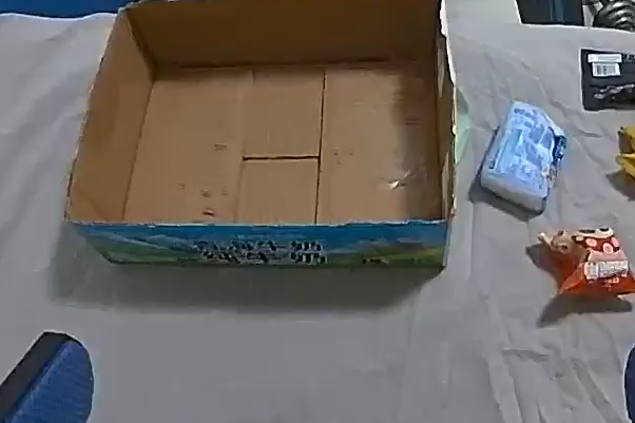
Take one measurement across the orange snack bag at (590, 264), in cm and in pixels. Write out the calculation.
Real size ~ 5.8 cm
Endpoints: (588, 230), (592, 296)
Size in the image = sqrt((592 - 588)**2 + (296 - 230)**2) = 66 px
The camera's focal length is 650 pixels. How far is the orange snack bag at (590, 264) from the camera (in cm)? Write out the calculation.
Depth = focal length * real size / size in the image = 650 * 5.8 / 66 = 57.1 cm
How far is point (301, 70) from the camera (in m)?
0.708
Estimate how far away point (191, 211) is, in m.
0.624
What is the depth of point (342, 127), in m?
0.665
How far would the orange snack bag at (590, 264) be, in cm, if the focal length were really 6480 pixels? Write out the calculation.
Depth = focal length * real size / size in the image = 6480 * 5.8 / 66 = 569.5 cm
